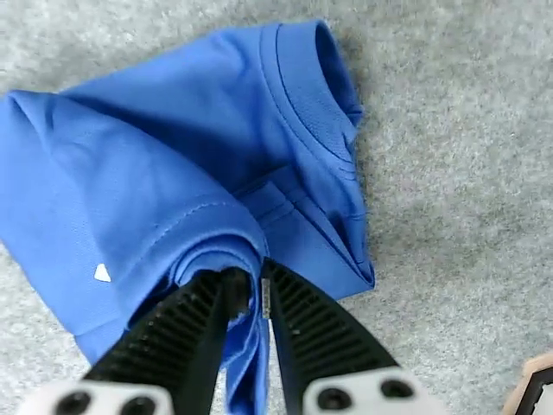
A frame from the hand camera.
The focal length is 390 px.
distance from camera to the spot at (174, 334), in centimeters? 9.4cm.
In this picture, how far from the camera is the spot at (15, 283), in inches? 9.0in.
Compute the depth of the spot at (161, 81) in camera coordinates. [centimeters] 17.5cm.
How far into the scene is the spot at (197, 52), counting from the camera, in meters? 0.170m.
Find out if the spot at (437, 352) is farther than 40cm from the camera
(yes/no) No.
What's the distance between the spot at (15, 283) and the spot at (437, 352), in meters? 0.252m.
